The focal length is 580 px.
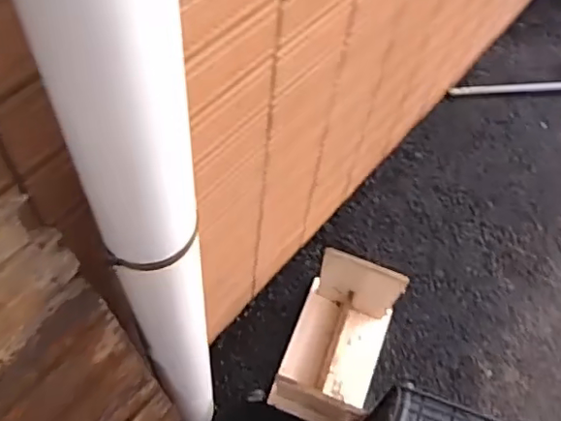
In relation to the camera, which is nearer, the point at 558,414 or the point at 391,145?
the point at 558,414

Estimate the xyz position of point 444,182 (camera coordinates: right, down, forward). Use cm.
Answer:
(48.5, -8.4, 173.5)

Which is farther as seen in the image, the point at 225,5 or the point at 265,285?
the point at 265,285

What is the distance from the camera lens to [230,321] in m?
1.456

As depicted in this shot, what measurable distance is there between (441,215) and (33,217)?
51.53 inches

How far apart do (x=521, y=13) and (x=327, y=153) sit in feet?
3.977

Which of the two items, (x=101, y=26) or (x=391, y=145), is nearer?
(x=101, y=26)

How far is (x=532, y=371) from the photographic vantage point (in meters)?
1.492

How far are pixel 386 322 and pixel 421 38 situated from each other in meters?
0.701

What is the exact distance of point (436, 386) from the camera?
4.770 feet

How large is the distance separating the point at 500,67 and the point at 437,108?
0.296 m

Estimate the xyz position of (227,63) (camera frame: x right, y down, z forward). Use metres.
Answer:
(-0.068, -0.187, 0.727)

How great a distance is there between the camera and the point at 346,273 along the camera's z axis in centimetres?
143.3

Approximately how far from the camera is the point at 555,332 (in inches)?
60.35

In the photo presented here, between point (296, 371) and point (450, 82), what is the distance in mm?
1033

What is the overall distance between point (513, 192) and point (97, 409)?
1.378 metres

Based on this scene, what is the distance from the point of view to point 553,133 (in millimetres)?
1869

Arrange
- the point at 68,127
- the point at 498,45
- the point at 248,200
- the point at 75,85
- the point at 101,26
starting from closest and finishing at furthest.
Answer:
1. the point at 101,26
2. the point at 75,85
3. the point at 68,127
4. the point at 248,200
5. the point at 498,45

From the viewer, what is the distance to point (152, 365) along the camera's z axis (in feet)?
2.946

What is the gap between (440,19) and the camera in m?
1.348

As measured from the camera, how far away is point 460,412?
0.982 metres

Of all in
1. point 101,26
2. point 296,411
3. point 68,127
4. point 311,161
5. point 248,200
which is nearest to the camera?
point 101,26

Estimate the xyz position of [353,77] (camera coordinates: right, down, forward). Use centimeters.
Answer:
(14.1, -25.8, 112.3)
